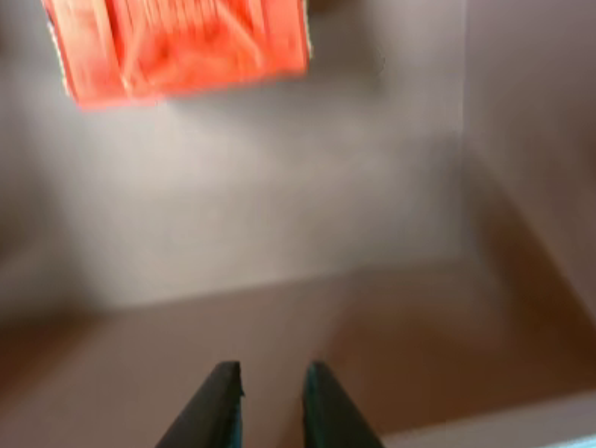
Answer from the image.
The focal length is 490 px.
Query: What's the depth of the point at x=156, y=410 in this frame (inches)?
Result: The camera is 5 inches from the point at x=156, y=410.
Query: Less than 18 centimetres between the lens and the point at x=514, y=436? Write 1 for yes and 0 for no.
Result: 1
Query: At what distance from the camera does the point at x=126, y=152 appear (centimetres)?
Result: The depth is 16 centimetres.
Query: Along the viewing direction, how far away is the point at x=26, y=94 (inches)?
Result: Looks like 6 inches.
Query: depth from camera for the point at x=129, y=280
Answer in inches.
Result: Its depth is about 7 inches.
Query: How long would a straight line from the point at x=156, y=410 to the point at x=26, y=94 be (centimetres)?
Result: The distance is about 10 centimetres.
